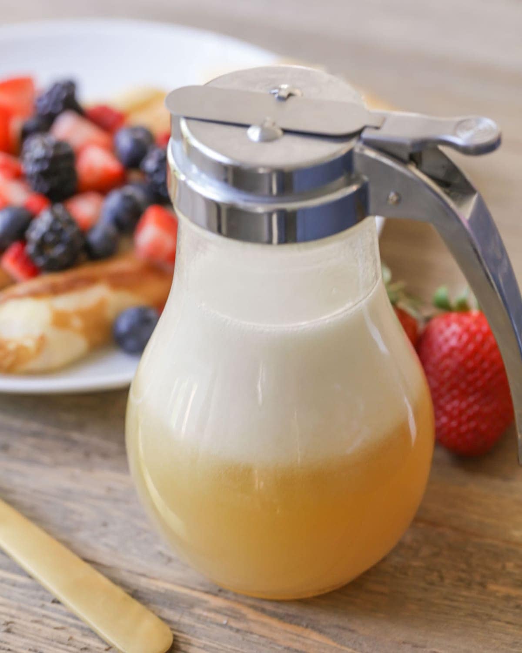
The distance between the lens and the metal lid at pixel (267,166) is 29.6 cm.
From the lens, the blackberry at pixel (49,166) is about 50.7 cm away.
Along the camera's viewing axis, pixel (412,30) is 62.8 cm out.
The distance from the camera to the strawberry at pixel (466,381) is 40.1 cm.
